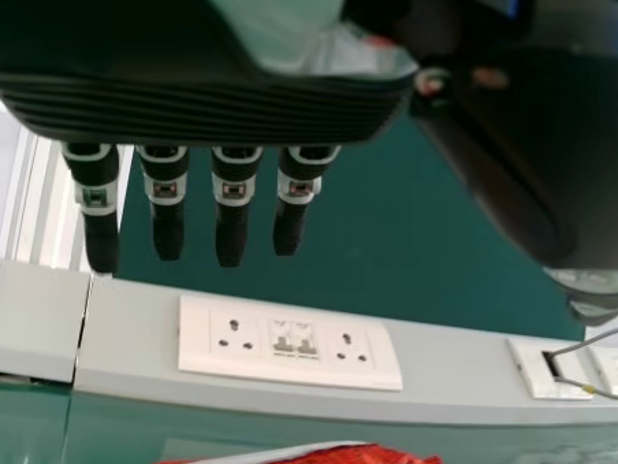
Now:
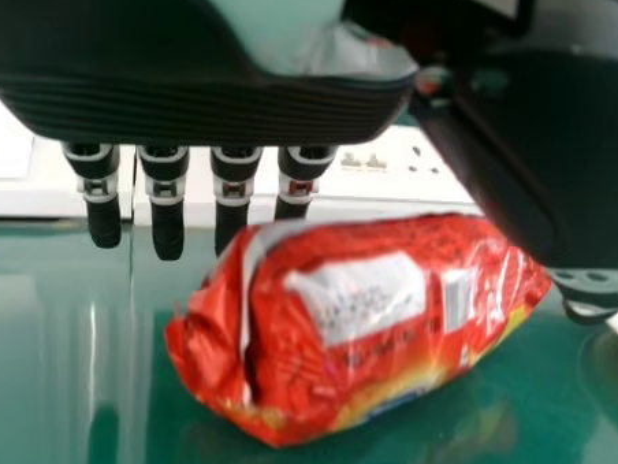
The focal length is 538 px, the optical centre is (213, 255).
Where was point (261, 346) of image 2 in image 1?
out of view
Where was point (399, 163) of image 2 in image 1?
[328, 347]
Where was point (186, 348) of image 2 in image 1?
out of view
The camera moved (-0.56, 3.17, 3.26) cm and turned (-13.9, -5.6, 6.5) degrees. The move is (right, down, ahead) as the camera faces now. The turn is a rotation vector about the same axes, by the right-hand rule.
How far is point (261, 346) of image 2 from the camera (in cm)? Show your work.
In image 1: out of view, so can't triangulate
Depth by eye ≈ 10.5 cm
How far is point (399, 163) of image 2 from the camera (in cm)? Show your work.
In image 1: (328, 347)
Lens distortion: too large to triangulate
Depth by eye ≈ 43.6 cm
